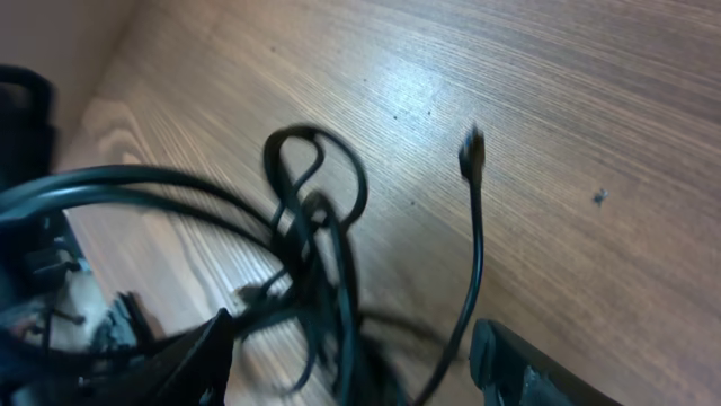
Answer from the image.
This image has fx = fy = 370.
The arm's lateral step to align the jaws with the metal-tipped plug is 94 millimeters to the right.
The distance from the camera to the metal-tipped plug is 305 millimeters.
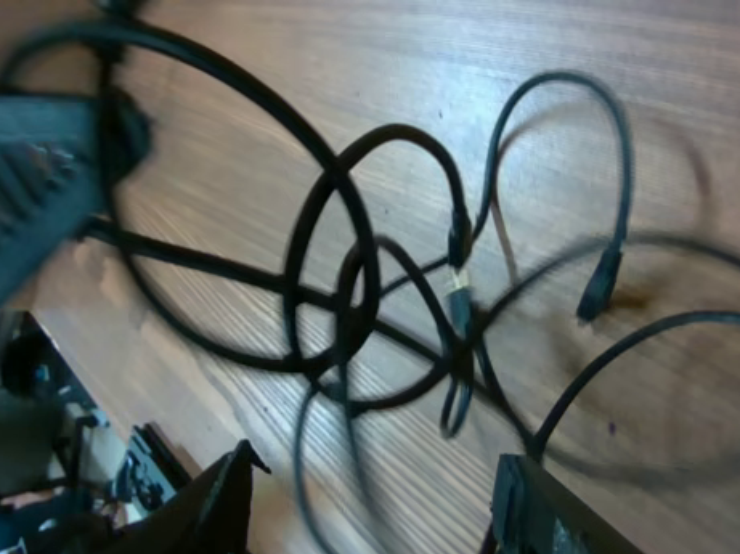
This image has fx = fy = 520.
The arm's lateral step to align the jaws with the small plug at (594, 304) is 121 millimeters to the right.
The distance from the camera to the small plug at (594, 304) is 296 millimeters.
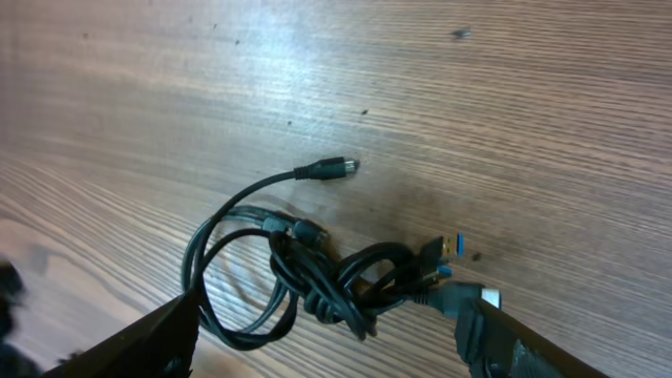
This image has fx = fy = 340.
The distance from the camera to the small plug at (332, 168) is 259 millimeters.
